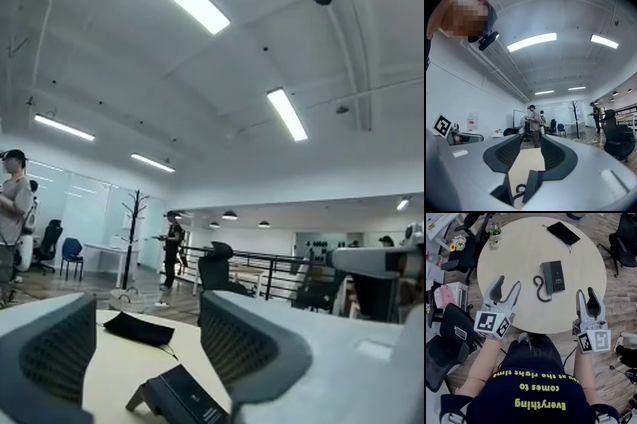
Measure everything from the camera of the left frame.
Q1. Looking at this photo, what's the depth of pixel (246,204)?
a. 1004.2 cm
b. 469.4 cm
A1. b. 469.4 cm

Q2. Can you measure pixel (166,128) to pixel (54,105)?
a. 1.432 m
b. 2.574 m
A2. b. 2.574 m

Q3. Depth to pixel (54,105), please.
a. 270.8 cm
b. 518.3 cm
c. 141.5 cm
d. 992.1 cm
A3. a. 270.8 cm

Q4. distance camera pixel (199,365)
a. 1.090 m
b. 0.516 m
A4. b. 0.516 m

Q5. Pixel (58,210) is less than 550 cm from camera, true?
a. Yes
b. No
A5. a. Yes

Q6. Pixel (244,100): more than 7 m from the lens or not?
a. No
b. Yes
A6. a. No

